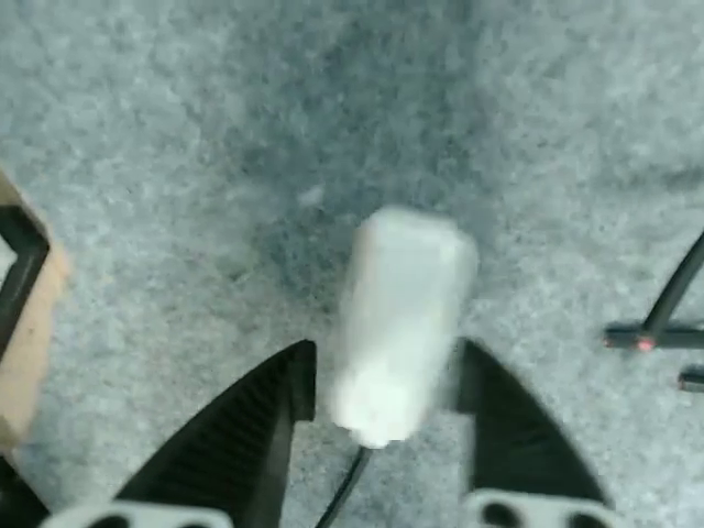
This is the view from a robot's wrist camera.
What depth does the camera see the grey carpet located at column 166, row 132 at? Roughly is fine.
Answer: 12 centimetres
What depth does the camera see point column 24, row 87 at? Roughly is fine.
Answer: 12 centimetres
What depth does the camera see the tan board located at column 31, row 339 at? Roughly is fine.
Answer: 13 centimetres
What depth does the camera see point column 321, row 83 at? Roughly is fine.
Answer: 12 centimetres
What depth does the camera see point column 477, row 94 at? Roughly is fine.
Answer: 12 centimetres
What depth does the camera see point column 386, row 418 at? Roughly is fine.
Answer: 11 centimetres
